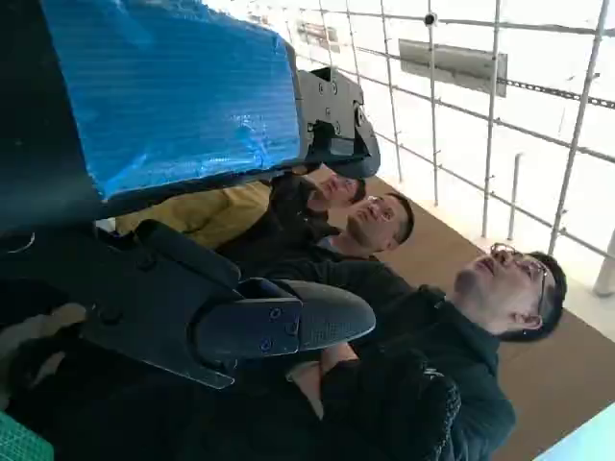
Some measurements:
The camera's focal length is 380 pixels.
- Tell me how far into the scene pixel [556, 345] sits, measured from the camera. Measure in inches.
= 60
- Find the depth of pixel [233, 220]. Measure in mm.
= 1321
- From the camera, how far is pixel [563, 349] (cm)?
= 150
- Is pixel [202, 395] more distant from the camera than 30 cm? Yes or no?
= Yes.
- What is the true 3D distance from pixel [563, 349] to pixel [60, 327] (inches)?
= 88
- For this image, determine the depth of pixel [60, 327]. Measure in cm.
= 178
